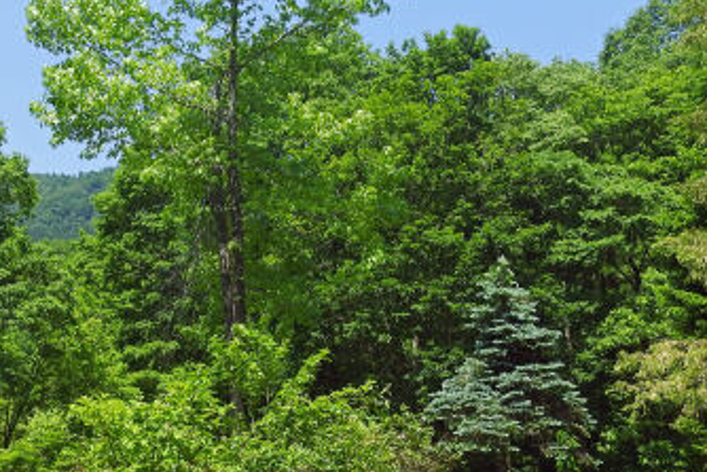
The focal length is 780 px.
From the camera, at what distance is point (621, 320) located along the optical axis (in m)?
28.4

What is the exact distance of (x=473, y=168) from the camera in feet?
109

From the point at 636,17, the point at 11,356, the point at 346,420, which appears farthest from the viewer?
the point at 636,17

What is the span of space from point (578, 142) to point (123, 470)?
97.2 ft

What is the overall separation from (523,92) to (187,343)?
2100 cm

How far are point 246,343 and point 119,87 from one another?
18.6ft

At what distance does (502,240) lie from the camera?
101ft

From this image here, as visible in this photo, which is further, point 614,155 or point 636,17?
point 636,17

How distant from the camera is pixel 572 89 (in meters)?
39.7

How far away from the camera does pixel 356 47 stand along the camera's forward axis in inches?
746

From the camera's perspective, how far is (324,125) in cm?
1624

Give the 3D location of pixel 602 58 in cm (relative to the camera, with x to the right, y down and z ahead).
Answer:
(1842, -1336, 6069)

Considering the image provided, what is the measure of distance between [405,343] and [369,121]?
16673 mm

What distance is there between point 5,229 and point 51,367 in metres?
5.78

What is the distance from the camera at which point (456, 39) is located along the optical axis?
3574 cm

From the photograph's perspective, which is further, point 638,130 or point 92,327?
point 638,130

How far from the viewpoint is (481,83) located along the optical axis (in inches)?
1367

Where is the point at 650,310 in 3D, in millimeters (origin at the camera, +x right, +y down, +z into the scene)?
(9933, 2487, 27659)

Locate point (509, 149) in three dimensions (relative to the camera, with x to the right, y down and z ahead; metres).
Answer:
(6.51, -3.70, 34.03)

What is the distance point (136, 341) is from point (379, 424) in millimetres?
23044

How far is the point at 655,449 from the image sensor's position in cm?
2626

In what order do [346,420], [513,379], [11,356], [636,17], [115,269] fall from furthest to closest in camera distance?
[636,17], [115,269], [11,356], [513,379], [346,420]

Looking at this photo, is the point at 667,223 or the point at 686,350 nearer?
the point at 686,350
